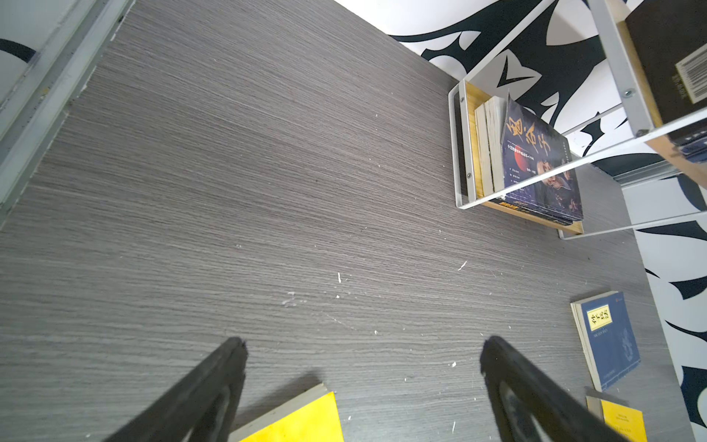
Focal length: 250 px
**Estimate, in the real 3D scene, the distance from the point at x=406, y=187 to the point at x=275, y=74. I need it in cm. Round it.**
approximately 21 cm

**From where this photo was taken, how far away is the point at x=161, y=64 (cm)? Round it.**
approximately 24 cm

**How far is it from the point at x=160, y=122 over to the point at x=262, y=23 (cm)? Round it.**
approximately 17 cm

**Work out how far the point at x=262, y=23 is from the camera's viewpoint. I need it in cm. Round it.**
approximately 30 cm

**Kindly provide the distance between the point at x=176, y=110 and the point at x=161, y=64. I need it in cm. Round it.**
approximately 5 cm

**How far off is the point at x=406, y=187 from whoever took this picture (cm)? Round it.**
approximately 34 cm

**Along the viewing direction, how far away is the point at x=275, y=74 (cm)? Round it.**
approximately 29 cm

